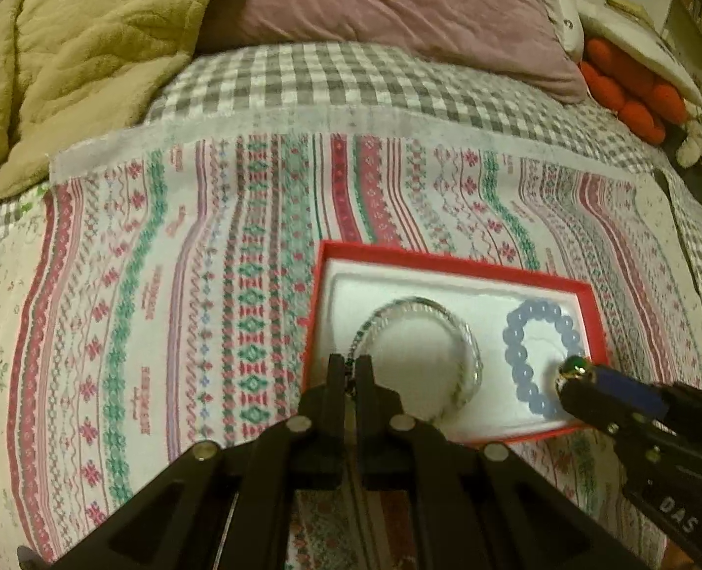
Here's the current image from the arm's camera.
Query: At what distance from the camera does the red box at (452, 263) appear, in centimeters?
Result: Roughly 15.4 centimeters from the viewpoint.
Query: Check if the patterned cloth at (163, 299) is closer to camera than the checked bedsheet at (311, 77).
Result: yes
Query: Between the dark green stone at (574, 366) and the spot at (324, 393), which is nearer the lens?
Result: The spot at (324, 393) is nearer the lens.
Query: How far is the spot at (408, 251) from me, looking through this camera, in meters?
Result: I'd say 0.151 meters.
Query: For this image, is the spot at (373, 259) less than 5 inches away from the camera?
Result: no
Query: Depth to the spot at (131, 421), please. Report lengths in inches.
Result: I'd say 5.1 inches.
